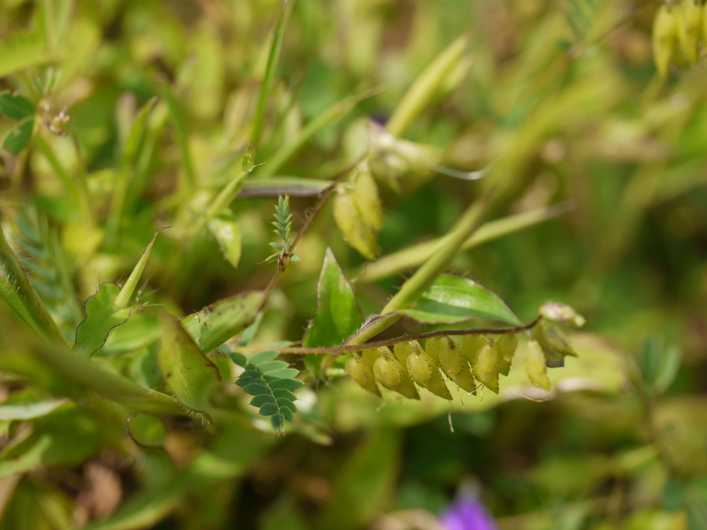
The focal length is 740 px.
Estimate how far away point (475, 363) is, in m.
0.100
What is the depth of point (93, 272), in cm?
14.8
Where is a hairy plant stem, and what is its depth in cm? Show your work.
Pixel: (389, 342)
Edges: (238, 350), (539, 321)
Apparent size = sqrt((539 - 238)^2 + (350 - 321)^2) = 302 px
Actual size ≈ 4.1 cm
Depth = focal length * actual size / apparent size = 740 * 4.1 / 302 = 10.0 cm
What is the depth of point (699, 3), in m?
0.122
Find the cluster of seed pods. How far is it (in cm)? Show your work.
Pixel: (435, 365)
Edges: (348, 373), (541, 355)
Apparent size = sqrt((541 - 348)^2 + (373 - 355)^2) = 194 px
Actual size ≈ 2.6 cm
Depth = focal length * actual size / apparent size = 740 * 2.6 / 194 = 9.9 cm
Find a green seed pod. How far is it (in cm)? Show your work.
Pixel: (354, 224)
Edges: (336, 190), (372, 259)
Apparent size = sqrt((372 - 336)^2 + (259 - 190)^2) = 78 px
Actual size ≈ 1.2 cm
Depth = focal length * actual size / apparent size = 740 * 1.2 / 78 = 11.4 cm
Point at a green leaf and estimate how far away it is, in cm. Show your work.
Pixel: (332, 313)
Edges: (319, 377), (330, 249)
Apparent size = sqrt((330 - 319)^2 + (377 - 249)^2) = 128 px
Actual size ≈ 1.9 cm
Depth = focal length * actual size / apparent size = 740 * 1.9 / 128 = 11.0 cm
